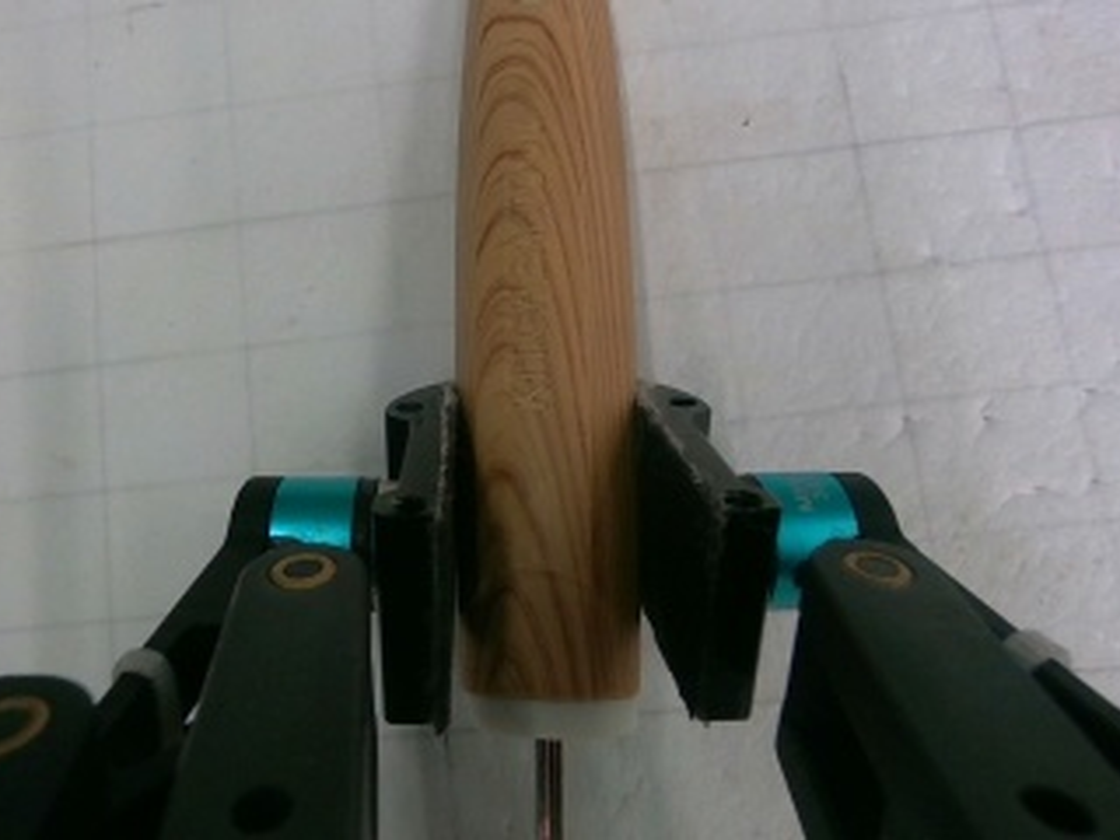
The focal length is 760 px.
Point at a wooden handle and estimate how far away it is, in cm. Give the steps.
Location: (547, 365)
Endpoints: (459, 352), (631, 350)
Size in pixels = √((631 - 459)² + (352 - 350)²) = 172 px
Physical size ≈ 1.9 cm
Distance from the camera = focal length · physical size / size in pixels = 760 · 1.9 / 172 = 8.4 cm
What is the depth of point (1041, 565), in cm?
10.3
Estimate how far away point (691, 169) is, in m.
0.115
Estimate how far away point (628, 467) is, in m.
0.082
